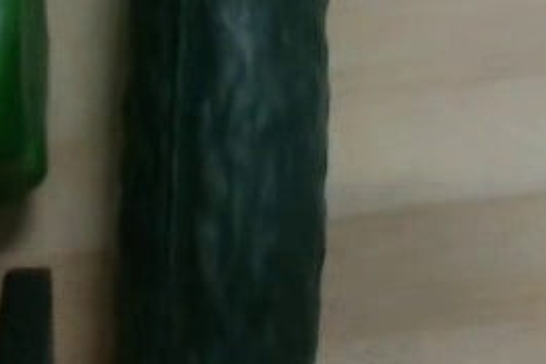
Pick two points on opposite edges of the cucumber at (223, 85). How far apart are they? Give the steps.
Actual span ≈ 4.0 cm
Edge pixels: (123, 82), (328, 90)
Span in the image = sqrt((328 - 123)^2 + (90 - 82)^2) = 205 px
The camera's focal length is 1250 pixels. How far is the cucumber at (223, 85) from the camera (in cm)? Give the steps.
Depth = focal length * actual span / span in the image = 1250 * 4.0 / 205 = 24.4 cm
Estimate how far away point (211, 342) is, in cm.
21.9
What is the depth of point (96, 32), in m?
0.267
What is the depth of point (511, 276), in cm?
24.6
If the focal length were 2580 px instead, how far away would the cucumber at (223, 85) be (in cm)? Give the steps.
Depth = focal length * actual span / span in the image = 2580 * 4.0 / 205 = 50.3 cm
